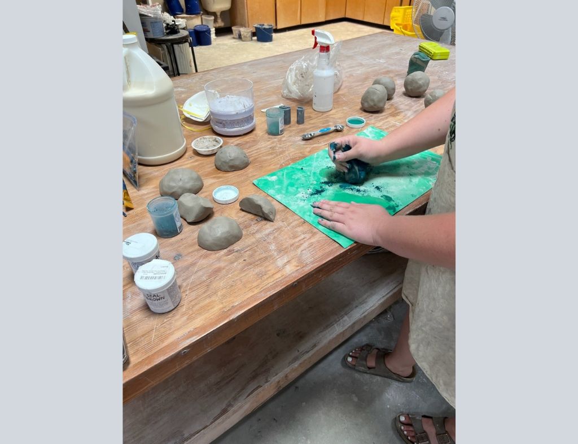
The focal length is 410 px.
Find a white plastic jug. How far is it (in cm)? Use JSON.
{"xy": [150, 105], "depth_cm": 92.2}
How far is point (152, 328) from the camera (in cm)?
68.4
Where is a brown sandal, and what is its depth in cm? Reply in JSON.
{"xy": [378, 364], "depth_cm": 128.8}
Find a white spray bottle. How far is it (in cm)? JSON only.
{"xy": [323, 73], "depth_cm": 117.9}
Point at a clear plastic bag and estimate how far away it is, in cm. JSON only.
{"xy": [305, 74], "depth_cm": 131.0}
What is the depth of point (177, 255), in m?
0.794
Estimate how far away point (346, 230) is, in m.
0.815
